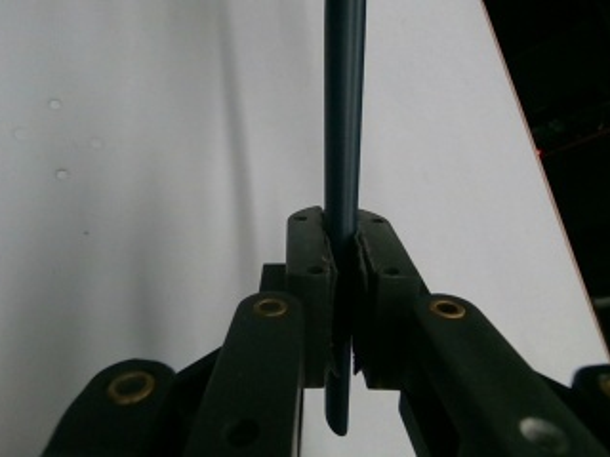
| the surface at [50, 315] depth estimate | 3.9 inches |
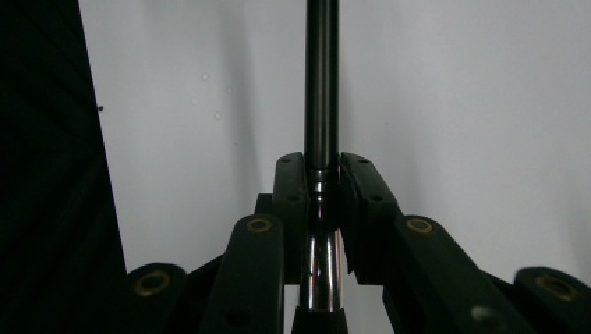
| the surface at [586, 199] depth estimate | 7.0 inches |
